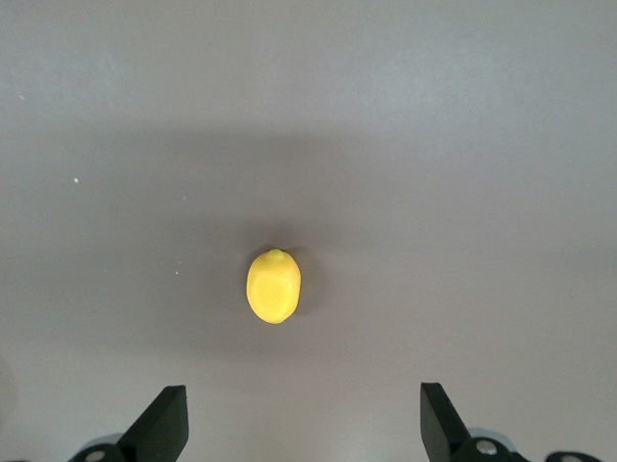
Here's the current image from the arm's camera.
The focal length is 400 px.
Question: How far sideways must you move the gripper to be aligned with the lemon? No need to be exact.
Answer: left 2 inches

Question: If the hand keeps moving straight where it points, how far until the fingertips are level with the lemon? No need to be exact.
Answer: about 11 inches

